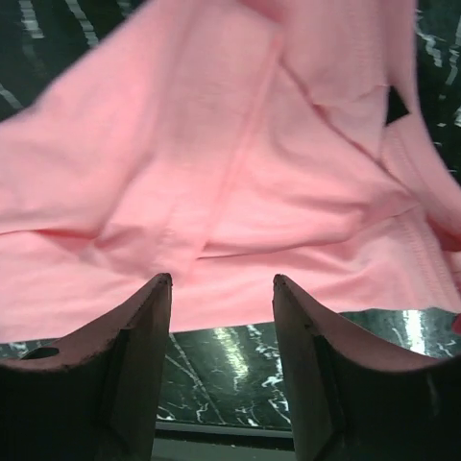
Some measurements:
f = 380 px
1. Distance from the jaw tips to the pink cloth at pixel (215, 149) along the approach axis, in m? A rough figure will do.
0.08 meters
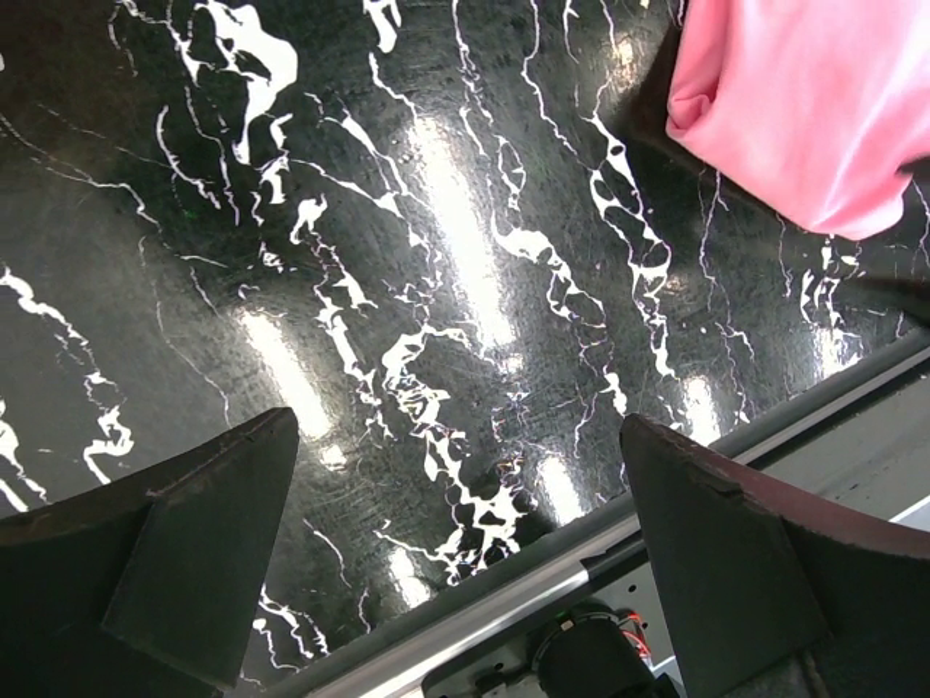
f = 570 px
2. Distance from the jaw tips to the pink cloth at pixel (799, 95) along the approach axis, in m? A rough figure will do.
0.20 meters
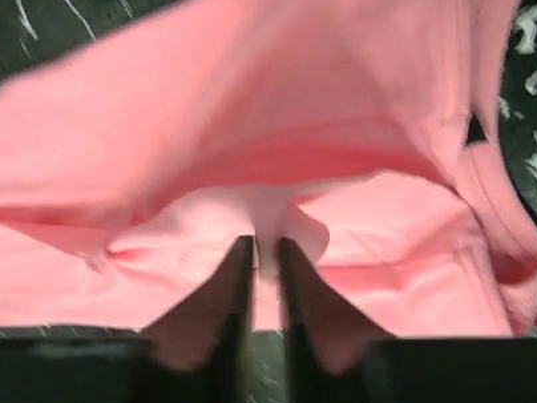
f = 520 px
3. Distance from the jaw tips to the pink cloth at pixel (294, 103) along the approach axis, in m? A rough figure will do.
0.09 meters
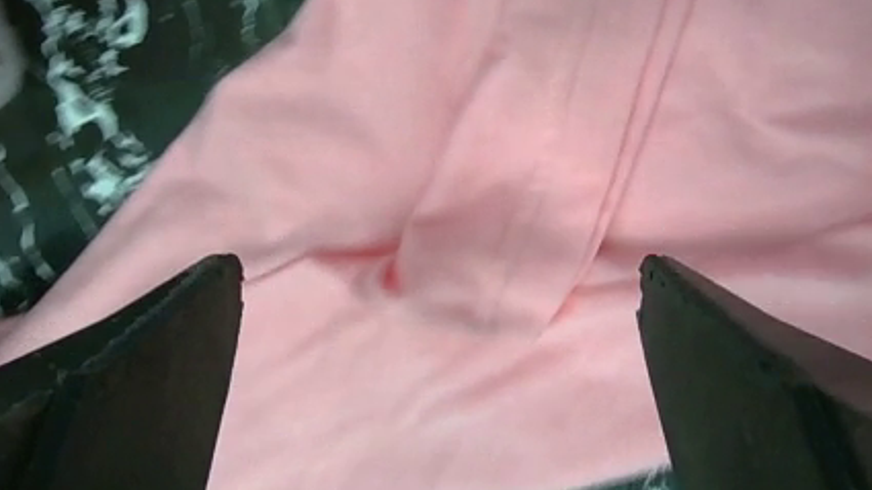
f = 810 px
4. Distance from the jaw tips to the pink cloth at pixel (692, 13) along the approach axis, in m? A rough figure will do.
0.09 meters
